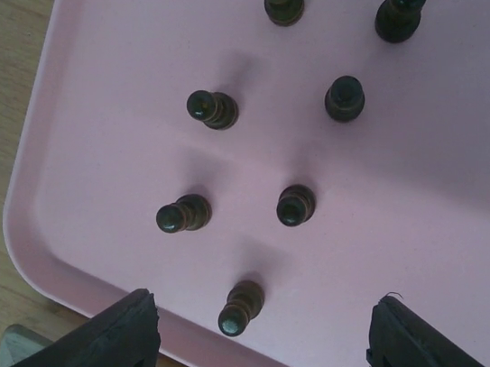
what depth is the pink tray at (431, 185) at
Approximately 5.4 in.

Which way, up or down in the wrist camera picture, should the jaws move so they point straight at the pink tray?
Up.

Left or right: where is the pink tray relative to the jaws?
Right.

